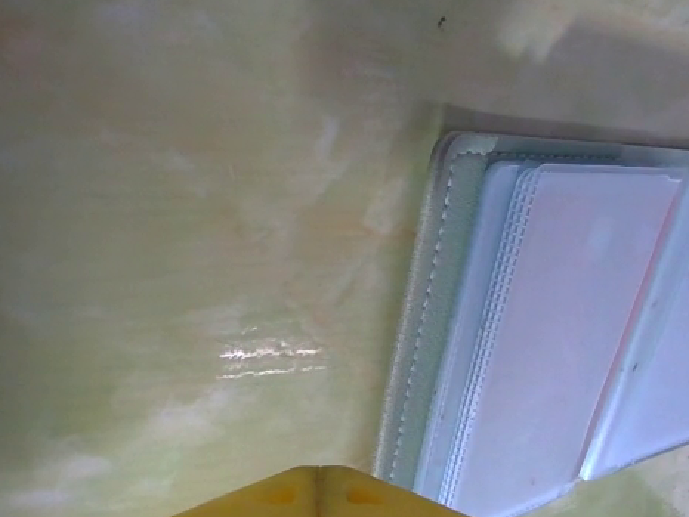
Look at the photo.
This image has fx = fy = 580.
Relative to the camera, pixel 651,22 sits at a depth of 13.3 centimeters.
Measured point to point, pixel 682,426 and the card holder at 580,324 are 9.4 centimeters apart.
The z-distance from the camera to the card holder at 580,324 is 14.1 centimeters.
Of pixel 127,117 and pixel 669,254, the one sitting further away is pixel 669,254.
